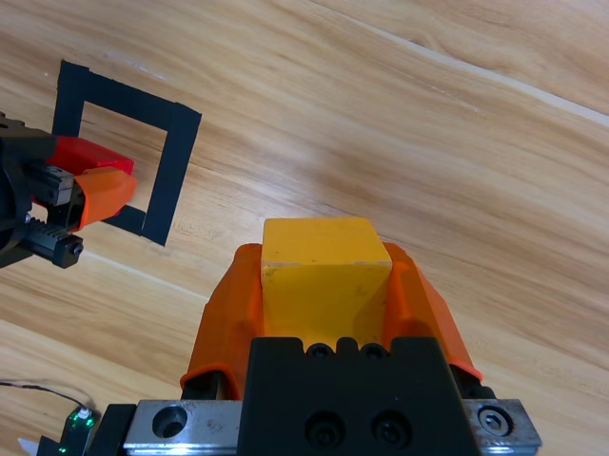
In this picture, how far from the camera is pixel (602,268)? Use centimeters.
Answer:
25.6 centimeters
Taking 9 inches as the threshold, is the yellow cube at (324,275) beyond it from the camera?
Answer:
no
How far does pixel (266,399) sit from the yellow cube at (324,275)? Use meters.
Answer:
0.057 meters
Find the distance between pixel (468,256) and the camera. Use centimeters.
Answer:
26.2 centimeters
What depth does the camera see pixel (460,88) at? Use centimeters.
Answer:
23.2 centimeters
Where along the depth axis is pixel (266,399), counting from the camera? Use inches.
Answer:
2.7 inches
